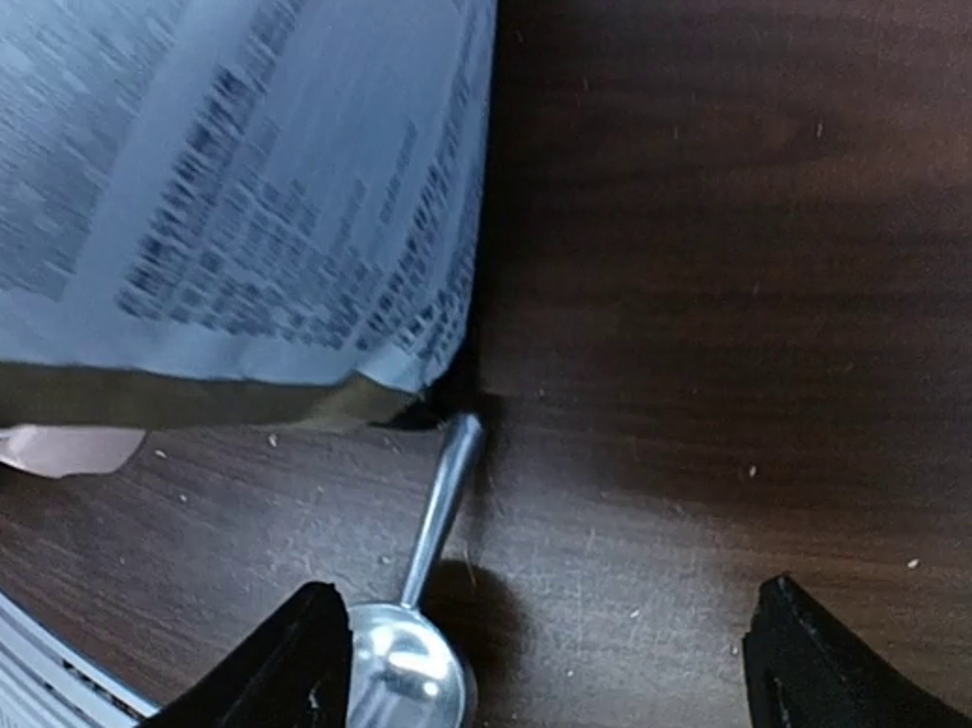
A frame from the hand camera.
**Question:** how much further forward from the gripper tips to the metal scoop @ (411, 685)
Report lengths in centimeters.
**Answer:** 4.8

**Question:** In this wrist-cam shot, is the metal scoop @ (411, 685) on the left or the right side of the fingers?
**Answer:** left

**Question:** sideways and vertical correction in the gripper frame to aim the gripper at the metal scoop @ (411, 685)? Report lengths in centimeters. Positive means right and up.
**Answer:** -4.4, -11.1

